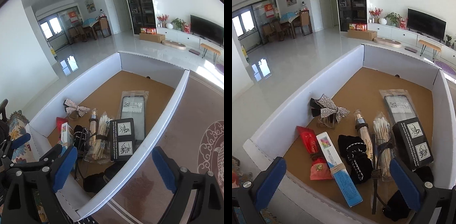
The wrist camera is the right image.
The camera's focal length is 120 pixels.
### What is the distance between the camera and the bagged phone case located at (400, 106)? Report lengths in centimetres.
It's about 33.1 centimetres away.

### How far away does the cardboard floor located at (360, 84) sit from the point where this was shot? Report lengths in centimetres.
Depth: 41.5 centimetres.

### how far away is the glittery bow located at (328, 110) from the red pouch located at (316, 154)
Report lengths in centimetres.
My estimate is 10.4 centimetres.

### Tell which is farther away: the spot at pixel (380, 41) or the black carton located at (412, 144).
The more distant is the spot at pixel (380, 41).

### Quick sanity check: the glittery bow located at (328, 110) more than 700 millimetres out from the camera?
Nope

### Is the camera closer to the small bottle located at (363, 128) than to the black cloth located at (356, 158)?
Nope

